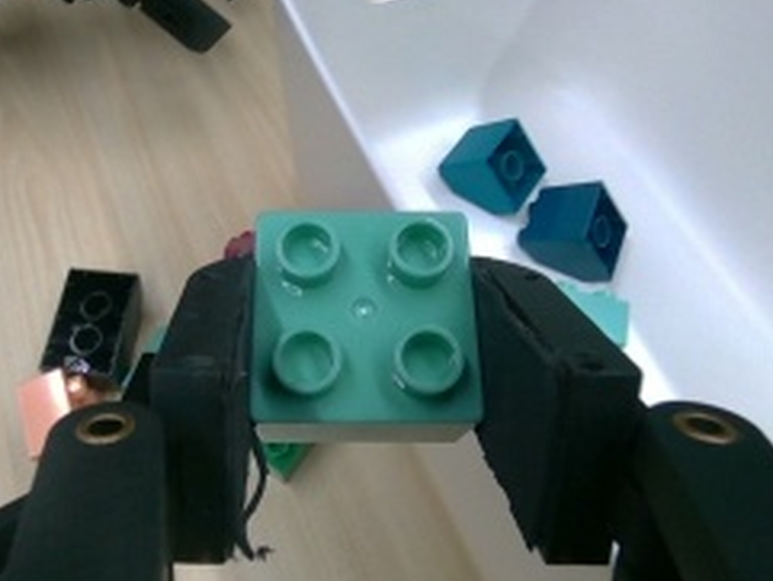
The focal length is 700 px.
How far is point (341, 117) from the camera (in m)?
0.181
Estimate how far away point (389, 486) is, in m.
0.277
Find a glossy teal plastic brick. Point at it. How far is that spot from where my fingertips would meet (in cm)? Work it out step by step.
Where the fingertips would meet: pixel (355, 319), depth ~ 11.2 cm
Glossy teal plastic brick: pixel (364, 367), depth ~ 9.8 cm
Ahead = object depth - fingertip depth = 9.8 - 11.2 = -1.4 cm
Right of the fingertips ~ 0.0 cm
Down from the fingertips ~ 0.6 cm
Straight-line distance = sqrt(ahead**2 + right**2 + down**2) = sqrt((-1.4)**2 + 0.0**2 + 0.6**2) = 1.5 cm
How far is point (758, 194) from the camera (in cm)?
28.8
